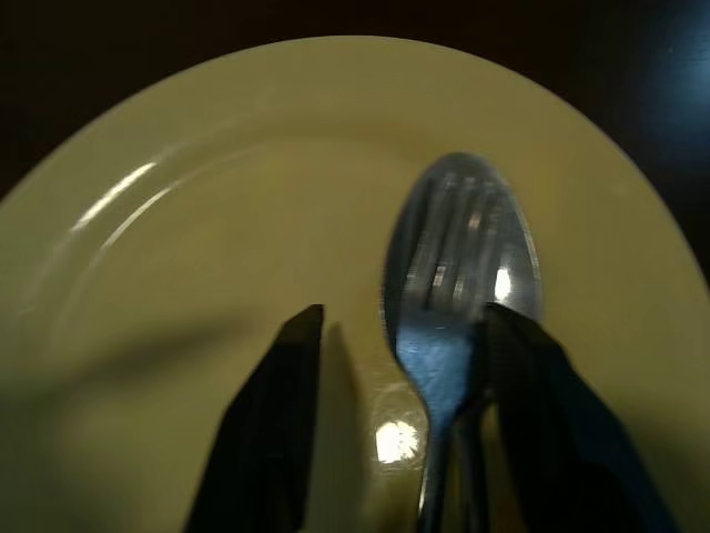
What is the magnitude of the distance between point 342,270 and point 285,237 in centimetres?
2.1

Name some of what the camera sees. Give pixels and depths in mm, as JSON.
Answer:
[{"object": "fork", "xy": [460, 260], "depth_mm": 105}]

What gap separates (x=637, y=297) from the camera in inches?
4.01

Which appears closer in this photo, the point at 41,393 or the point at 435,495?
the point at 435,495

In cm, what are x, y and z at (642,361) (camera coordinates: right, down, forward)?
(6.3, 2.2, 9.8)

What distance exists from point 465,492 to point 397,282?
47 mm

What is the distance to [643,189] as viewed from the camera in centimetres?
10.8

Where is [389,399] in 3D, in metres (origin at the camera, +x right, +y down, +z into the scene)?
(0.008, 0.033, 0.106)

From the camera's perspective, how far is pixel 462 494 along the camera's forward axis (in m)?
0.09

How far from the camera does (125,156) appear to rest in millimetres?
139

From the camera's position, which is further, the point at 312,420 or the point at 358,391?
the point at 358,391

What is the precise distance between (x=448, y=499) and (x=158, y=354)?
3.28 inches

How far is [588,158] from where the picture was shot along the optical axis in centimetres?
11.5

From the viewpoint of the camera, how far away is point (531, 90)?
0.12m

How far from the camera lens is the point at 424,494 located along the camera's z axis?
91 millimetres

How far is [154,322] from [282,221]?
1.84 inches

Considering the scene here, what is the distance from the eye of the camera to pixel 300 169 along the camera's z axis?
13.7cm
